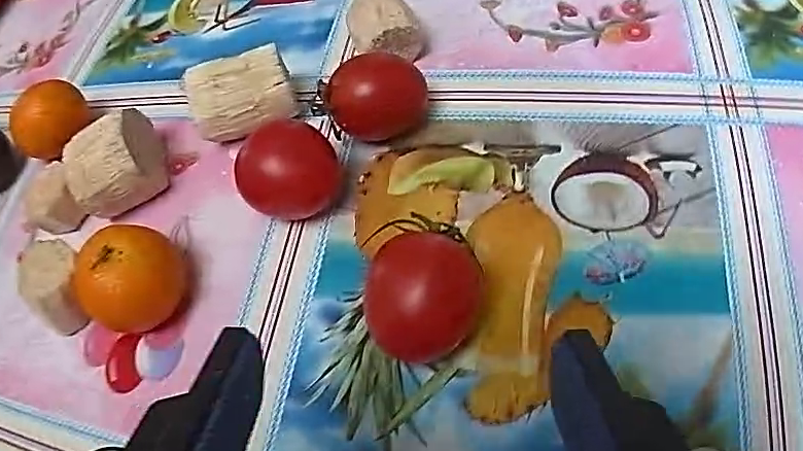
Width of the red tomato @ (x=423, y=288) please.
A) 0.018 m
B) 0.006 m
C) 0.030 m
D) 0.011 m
C)
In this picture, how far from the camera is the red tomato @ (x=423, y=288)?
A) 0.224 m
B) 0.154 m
B)
